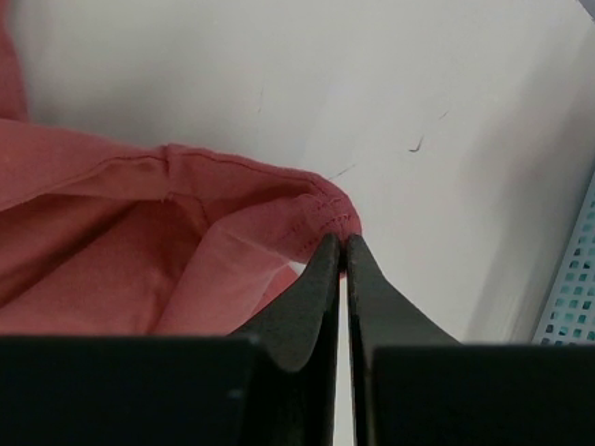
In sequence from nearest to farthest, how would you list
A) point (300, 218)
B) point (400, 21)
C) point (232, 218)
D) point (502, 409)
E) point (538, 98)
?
point (502, 409) < point (300, 218) < point (232, 218) < point (400, 21) < point (538, 98)

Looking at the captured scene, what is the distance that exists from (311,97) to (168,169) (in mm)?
134

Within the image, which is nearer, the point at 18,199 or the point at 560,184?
the point at 18,199

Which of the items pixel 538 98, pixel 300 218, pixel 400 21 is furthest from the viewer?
pixel 538 98

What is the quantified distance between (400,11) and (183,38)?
5.63 inches

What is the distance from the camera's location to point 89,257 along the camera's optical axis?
21.4 centimetres

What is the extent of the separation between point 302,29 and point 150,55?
0.286 feet

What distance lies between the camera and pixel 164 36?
0.888ft

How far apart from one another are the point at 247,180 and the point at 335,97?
0.147 meters

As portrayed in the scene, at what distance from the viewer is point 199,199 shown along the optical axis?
0.206 meters

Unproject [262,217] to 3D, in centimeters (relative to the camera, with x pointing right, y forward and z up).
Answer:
(-1.1, 18.2, 0.2)

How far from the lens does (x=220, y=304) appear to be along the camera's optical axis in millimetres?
204

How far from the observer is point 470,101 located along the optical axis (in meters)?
0.361

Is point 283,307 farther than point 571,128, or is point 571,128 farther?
point 571,128

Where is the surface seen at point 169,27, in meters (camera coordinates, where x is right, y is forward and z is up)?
(-0.065, 0.271, 0.099)

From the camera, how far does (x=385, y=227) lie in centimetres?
33.6

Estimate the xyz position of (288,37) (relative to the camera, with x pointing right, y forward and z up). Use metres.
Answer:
(-0.005, 0.299, 0.106)

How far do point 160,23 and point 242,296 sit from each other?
5.96 inches

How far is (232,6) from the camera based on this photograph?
0.284m

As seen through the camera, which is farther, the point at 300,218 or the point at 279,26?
the point at 279,26

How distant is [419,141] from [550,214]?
0.465 ft

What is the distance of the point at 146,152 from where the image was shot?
19.5 centimetres

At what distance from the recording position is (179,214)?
0.737 feet
